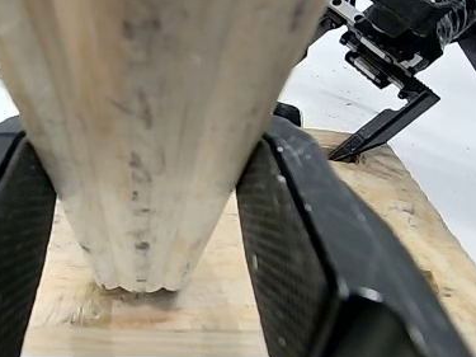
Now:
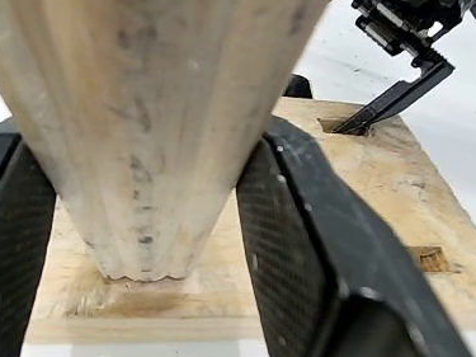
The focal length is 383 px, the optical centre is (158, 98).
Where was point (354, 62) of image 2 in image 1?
[346, 96]
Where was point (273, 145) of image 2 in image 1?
on the gripper
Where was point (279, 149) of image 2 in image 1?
on the gripper
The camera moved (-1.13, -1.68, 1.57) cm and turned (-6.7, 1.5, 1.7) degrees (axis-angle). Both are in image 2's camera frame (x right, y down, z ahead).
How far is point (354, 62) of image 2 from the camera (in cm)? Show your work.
Same point in image 1: (346, 96)
Lens distortion: small
Corrected for the turn = (346, 96) rotated by (6.7, -1.5, -1.7) degrees = (334, 46)
Shift in x = 334 − 354 = -20 px
Pixels from centre = 334 − 158 = 176 px
Depth = (focal length × move right − pixels from centre × move ahead) ÷ shift = (383 × (-1.13) − 176 × 1.57) ÷ (-20) = (-432.79 − 276.32) ÷ (-20) = -709.11 ÷ (-20) = 35.5 cm
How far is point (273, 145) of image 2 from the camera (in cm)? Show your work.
Same point in image 1: it moves with the camera, so can't triangulate
Depth by eye ≈ 6.9 cm
